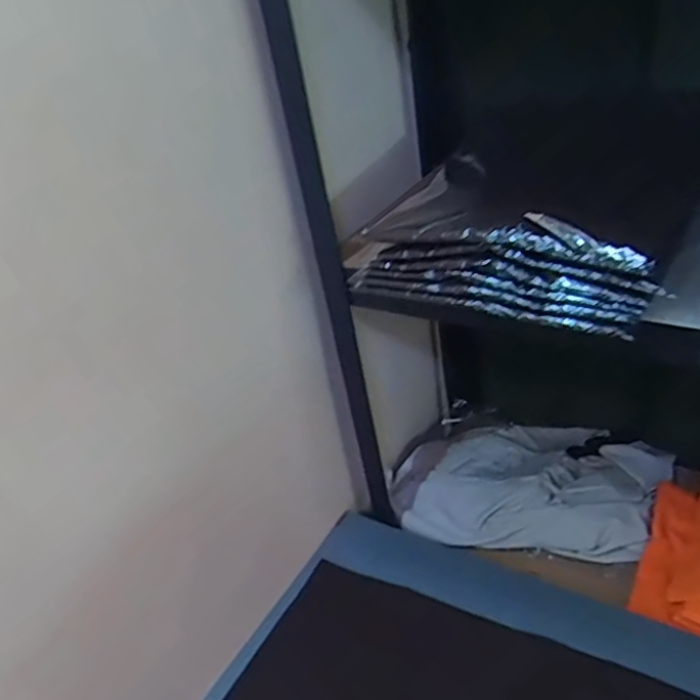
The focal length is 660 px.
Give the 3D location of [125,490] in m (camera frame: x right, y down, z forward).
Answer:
(-0.258, 0.161, 0.762)

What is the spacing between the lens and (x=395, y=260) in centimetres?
63.8

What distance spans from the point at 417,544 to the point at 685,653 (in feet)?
1.164

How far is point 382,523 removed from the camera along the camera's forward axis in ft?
3.249

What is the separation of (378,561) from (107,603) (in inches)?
14.17

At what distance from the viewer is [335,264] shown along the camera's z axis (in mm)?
738

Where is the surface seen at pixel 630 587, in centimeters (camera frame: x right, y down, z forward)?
(37.6, 31.9, 88.9)

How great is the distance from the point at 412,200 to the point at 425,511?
1.656ft

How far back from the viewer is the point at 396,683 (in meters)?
0.760

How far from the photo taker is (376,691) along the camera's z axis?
76.1cm

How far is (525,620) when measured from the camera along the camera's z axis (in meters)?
0.785

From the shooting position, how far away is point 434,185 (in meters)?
0.680

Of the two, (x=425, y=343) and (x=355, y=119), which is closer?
(x=355, y=119)

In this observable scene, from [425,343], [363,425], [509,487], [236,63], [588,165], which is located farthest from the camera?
[425,343]

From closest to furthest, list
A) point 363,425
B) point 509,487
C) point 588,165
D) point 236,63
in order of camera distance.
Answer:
point 236,63 → point 588,165 → point 363,425 → point 509,487

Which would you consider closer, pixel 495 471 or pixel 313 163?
pixel 313 163

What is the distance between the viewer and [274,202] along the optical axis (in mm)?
747

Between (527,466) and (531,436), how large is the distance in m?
0.119

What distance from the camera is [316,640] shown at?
2.578 feet

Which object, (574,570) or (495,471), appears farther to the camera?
(495,471)

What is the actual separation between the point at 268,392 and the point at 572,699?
0.484 meters

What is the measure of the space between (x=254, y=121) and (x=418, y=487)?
23.86 inches

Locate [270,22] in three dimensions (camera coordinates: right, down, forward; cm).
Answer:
(-7.2, -29.8, 60.3)
